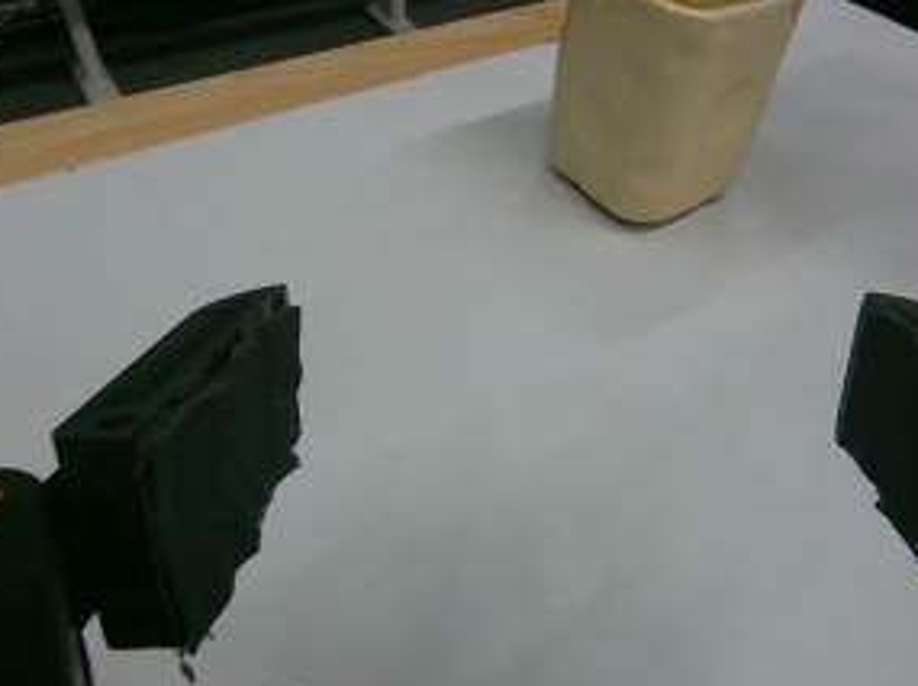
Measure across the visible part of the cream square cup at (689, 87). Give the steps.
Physical span ≈ 10.0 cm
Edge pixels: (561, 41), (761, 113)
Span in the image = √((761 − 561)² + (113 − 41)²) = 213 px
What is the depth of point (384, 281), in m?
0.310
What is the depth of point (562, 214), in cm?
35.4
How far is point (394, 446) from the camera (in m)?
0.251
